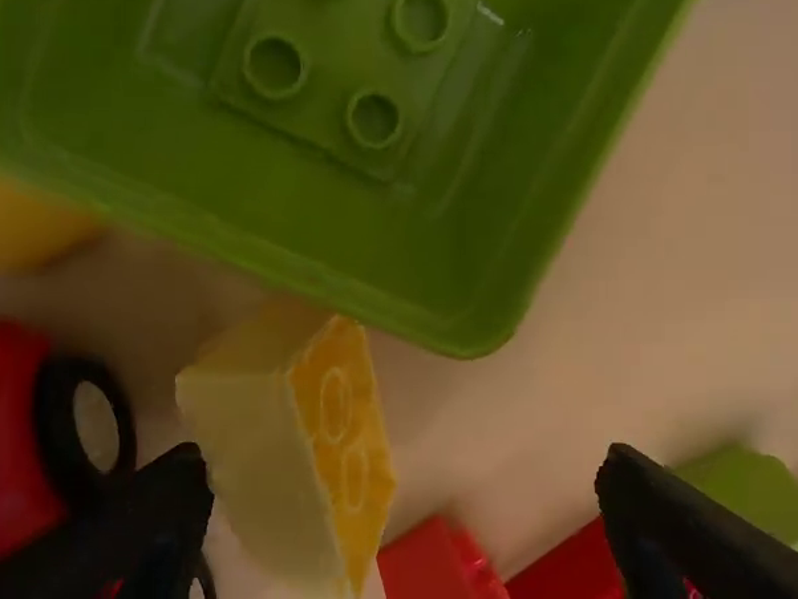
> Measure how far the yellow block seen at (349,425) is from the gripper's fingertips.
0.016 m
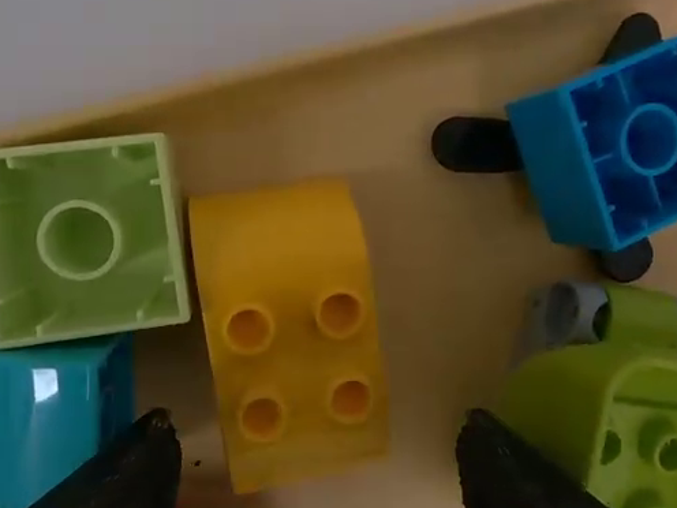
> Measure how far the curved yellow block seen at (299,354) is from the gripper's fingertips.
0.015 m
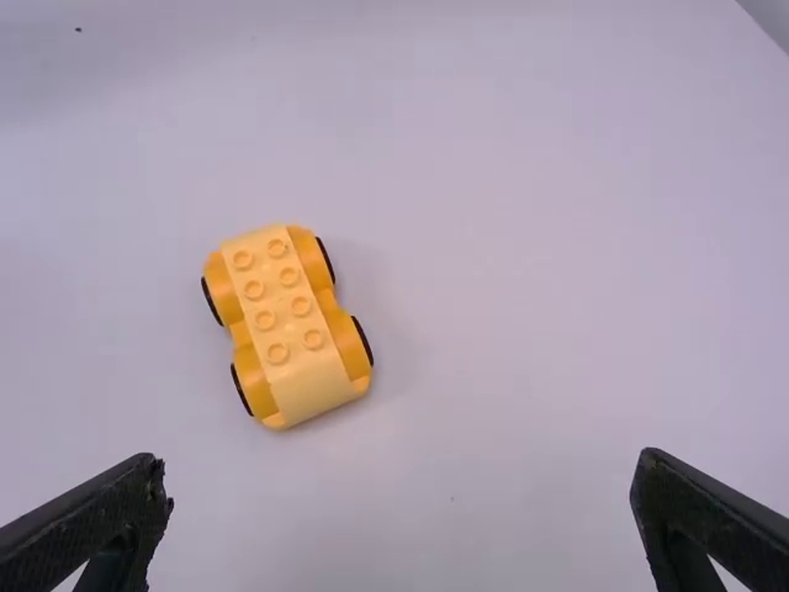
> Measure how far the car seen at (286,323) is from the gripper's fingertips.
0.122 m
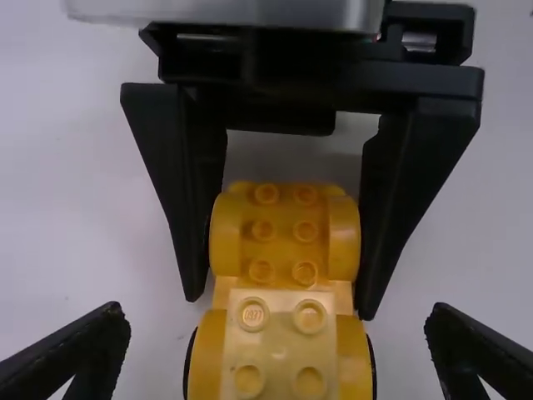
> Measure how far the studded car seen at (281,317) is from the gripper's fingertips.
0.002 m
